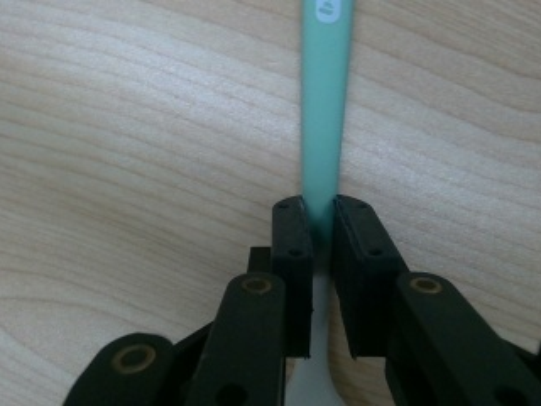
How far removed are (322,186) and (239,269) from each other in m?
0.04

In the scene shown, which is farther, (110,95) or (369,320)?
(110,95)

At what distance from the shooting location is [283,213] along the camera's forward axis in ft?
0.29

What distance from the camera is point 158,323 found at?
0.12 meters

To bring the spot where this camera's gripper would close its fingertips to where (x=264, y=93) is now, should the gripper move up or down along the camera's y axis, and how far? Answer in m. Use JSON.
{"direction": "up", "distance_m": 0.040}

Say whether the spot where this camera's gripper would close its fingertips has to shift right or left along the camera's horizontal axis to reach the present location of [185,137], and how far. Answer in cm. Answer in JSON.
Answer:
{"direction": "left", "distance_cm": 4.0}

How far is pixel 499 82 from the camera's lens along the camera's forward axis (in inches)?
4.26

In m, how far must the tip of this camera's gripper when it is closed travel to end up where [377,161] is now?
0.03

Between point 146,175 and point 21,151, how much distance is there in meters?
0.04

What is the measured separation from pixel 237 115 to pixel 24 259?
83 millimetres

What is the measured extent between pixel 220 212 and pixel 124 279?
0.04m

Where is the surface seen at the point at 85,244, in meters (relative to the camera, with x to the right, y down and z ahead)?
(-0.059, 0.013, 0.119)

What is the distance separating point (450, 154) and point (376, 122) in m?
0.03

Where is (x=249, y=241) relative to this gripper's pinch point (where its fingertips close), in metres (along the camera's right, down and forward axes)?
(-0.020, 0.006, 0.005)

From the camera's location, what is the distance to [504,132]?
0.11 meters

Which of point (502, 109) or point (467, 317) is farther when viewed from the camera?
point (502, 109)

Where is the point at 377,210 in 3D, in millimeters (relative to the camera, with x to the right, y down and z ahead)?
(34, 2, 114)

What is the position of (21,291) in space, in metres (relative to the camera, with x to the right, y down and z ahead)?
(-0.080, 0.029, 0.122)

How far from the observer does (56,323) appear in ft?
0.40

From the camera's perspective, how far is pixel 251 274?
0.240ft

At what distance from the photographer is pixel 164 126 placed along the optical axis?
0.12 meters

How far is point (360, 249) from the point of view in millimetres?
75

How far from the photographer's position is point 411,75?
110 millimetres

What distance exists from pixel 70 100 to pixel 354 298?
0.10 meters
